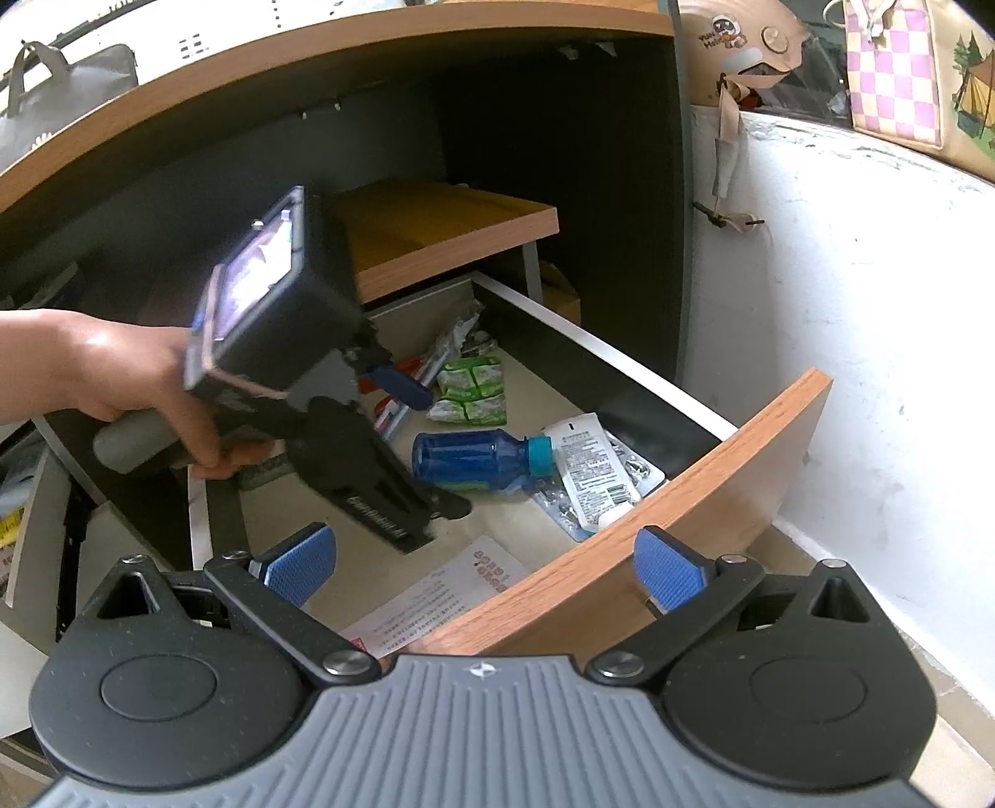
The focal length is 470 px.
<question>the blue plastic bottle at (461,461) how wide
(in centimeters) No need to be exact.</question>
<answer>around 4 cm</answer>
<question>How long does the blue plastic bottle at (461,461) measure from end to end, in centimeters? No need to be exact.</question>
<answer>around 10 cm</answer>
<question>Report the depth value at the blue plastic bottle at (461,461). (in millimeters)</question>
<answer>around 324 mm</answer>
